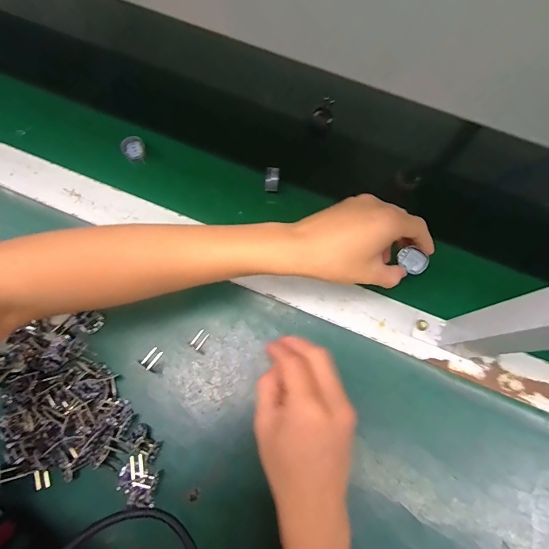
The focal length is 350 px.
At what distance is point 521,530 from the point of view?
12.33 inches

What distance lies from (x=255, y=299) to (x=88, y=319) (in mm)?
176

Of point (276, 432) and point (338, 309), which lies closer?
point (276, 432)

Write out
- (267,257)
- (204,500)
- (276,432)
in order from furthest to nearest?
(204,500) → (267,257) → (276,432)

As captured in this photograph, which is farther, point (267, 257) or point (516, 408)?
point (516, 408)

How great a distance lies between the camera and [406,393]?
13.78 inches

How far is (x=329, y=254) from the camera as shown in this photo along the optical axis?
0.286 metres

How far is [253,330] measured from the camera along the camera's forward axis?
364 millimetres

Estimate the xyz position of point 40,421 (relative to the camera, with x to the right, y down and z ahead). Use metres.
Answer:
(-0.225, 0.141, 0.336)

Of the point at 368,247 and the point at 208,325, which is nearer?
the point at 368,247

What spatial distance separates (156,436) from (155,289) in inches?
6.00

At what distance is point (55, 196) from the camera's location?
0.406 m

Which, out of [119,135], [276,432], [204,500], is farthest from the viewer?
[119,135]

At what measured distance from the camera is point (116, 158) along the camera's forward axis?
17.16 inches

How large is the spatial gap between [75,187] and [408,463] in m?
0.468

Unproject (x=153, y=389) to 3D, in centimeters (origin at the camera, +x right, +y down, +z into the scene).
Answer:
(-12.2, 11.6, 35.0)

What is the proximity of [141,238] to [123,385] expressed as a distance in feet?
0.543

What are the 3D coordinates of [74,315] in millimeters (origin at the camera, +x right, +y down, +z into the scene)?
(-210, 43, 365)

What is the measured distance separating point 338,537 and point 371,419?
12.0 cm

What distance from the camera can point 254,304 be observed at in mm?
371

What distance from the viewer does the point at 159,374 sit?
13.90 inches

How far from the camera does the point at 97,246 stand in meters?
0.264

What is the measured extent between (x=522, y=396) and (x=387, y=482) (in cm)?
16.2
